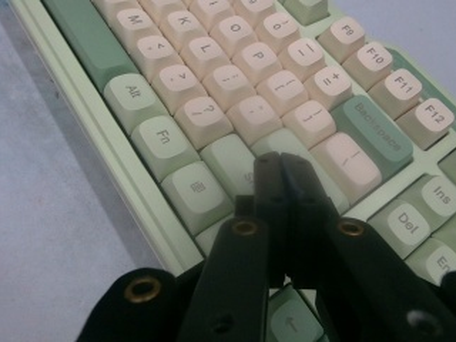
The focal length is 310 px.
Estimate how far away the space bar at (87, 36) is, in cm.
12.9
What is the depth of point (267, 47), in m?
0.141
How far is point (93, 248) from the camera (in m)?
0.117
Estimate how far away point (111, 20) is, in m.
0.137
